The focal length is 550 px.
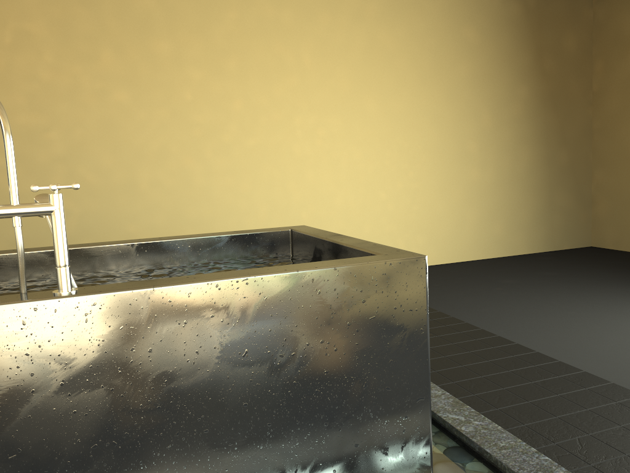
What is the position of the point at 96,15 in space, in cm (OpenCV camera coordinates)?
(-169, -164, 422)

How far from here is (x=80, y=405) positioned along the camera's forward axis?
1.23 meters

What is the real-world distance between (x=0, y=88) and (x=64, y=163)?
68 cm

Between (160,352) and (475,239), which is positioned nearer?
(160,352)

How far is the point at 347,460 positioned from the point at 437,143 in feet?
14.0

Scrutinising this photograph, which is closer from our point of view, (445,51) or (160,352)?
(160,352)

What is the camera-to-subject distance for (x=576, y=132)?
5911 mm

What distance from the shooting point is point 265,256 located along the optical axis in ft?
7.75

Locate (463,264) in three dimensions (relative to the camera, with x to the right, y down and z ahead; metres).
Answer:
(1.47, 0.36, 5.40)

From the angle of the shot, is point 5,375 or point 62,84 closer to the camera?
point 5,375

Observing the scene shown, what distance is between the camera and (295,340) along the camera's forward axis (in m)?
1.40

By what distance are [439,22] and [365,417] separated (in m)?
4.62

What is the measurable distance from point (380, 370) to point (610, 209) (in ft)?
17.4

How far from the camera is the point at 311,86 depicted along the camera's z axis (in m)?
4.86

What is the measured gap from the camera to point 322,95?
4895mm

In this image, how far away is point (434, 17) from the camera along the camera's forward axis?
17.1 ft

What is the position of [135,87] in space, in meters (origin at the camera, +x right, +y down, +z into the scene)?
(-1.44, -1.13, 4.36)

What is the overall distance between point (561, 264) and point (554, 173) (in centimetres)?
118

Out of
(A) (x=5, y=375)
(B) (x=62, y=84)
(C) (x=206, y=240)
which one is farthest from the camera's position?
(B) (x=62, y=84)

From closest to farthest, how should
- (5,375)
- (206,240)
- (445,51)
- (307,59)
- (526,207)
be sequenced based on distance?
1. (5,375)
2. (206,240)
3. (307,59)
4. (445,51)
5. (526,207)

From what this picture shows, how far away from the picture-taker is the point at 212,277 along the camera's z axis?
1.34m

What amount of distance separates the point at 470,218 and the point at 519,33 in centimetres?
194

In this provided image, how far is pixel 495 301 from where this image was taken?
3.92m
